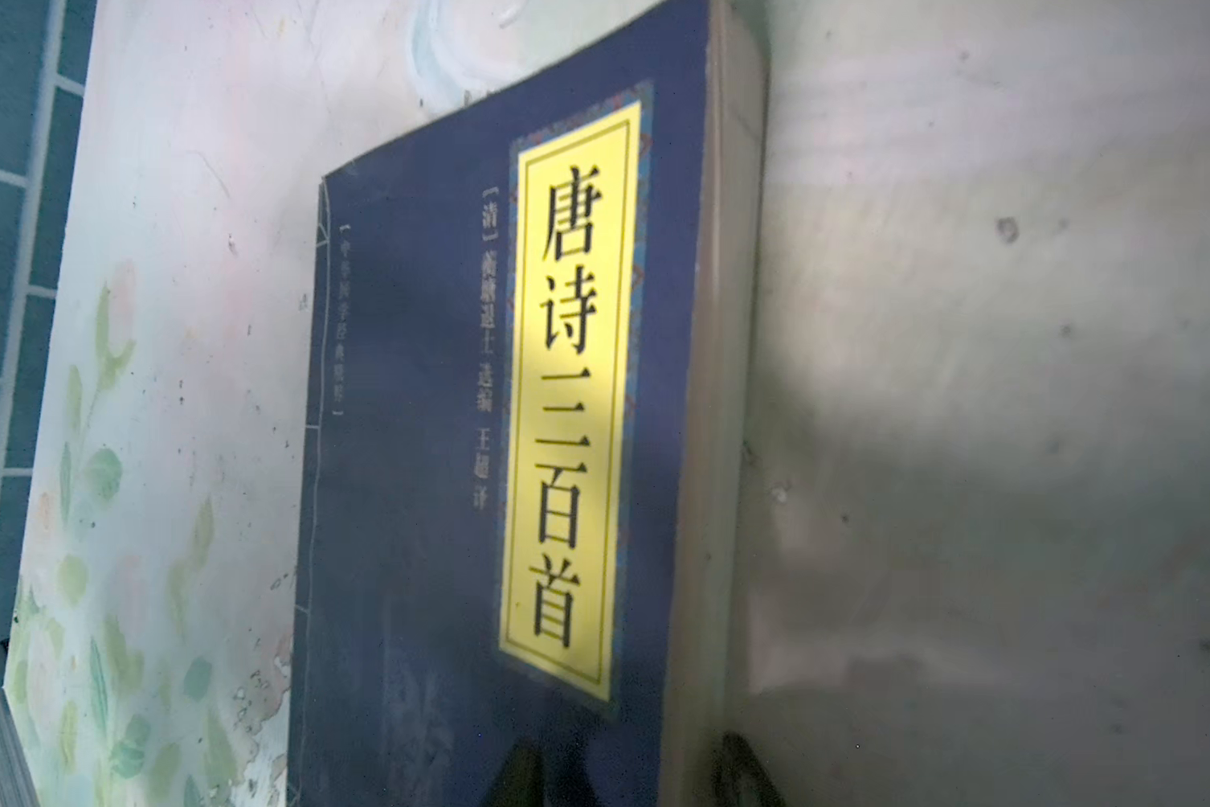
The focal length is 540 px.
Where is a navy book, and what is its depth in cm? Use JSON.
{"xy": [536, 272], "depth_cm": 9.6}
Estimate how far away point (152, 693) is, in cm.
23.9
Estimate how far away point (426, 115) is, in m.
0.146
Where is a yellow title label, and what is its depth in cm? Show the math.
Location: (578, 175)
Edge pixels: (559, 677), (579, 128)
Span in the image = √((579 − 559)² + (677 − 128)²) = 549 px
True span ≈ 8.5 cm
Distance from the camera = focal length × true span ÷ span in the image = 540 × 8.5 ÷ 549 = 8.4 cm
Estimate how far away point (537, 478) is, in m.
0.093
